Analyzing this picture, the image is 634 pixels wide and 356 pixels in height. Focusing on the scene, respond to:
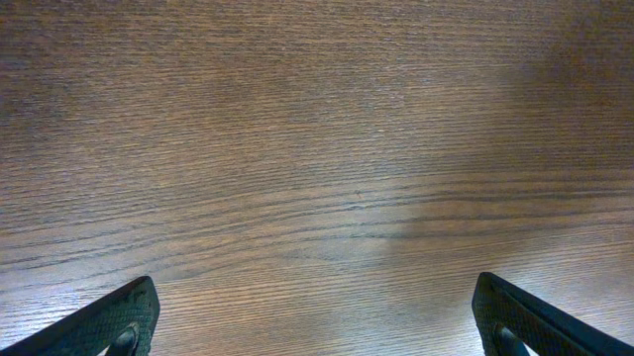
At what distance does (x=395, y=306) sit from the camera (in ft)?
0.615

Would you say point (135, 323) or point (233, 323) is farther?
point (233, 323)

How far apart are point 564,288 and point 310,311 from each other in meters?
0.170

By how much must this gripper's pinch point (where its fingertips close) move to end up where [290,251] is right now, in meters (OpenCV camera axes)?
(-0.013, 0.004, 0.069)

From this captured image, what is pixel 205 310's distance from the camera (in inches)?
6.48

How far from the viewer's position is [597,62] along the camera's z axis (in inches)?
6.59

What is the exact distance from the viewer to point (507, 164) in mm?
175

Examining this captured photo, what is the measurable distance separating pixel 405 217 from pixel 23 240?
17.8cm

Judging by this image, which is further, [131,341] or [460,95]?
[460,95]

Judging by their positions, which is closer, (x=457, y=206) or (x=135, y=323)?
(x=135, y=323)

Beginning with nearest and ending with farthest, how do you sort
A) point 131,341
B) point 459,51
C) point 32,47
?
point 131,341 → point 32,47 → point 459,51

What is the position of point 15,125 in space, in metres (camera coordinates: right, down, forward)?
(-0.119, -0.021, 0.126)

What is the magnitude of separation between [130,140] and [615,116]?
0.251 m

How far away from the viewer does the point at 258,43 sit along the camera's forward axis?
134mm

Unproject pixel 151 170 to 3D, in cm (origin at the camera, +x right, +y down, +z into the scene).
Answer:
(-7.3, -0.4, 14.0)

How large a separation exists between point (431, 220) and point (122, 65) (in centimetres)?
16.3

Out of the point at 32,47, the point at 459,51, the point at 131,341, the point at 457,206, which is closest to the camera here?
the point at 131,341

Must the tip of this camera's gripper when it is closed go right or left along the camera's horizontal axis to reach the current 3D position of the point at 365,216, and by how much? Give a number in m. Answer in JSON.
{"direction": "right", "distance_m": 0.025}

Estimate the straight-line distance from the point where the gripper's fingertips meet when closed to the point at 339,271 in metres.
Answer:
0.081

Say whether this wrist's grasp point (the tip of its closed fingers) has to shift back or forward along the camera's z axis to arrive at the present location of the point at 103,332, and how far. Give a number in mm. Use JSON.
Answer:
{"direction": "back", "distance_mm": 24}

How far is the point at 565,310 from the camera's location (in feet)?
0.709

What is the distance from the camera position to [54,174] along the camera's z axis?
13.3cm

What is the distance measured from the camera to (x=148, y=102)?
0.132m

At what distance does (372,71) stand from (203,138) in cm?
8.2

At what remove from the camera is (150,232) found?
148 mm

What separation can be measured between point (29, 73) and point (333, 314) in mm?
177

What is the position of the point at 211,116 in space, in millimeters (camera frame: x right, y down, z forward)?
(-46, -27, 139)
